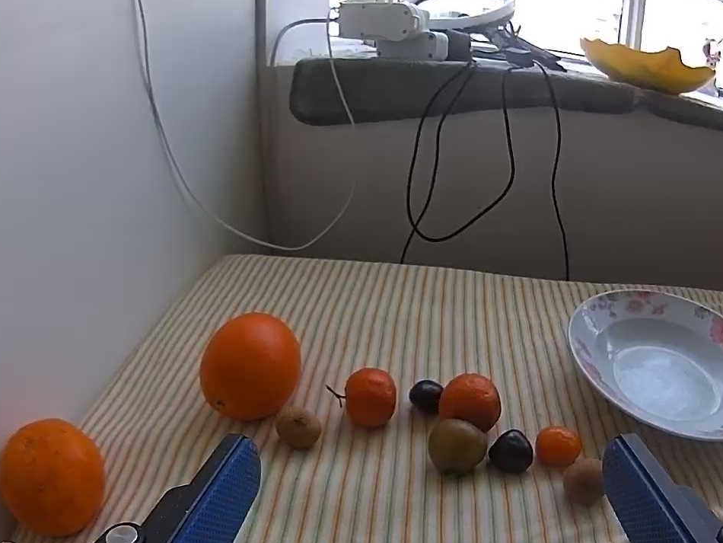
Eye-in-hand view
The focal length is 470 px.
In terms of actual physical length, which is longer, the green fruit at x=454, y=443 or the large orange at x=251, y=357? The large orange.
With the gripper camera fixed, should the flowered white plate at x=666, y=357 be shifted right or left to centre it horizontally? Left.
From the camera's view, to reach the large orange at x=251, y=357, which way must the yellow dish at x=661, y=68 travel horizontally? Left.
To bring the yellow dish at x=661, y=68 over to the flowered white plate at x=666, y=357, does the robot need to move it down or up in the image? Down.
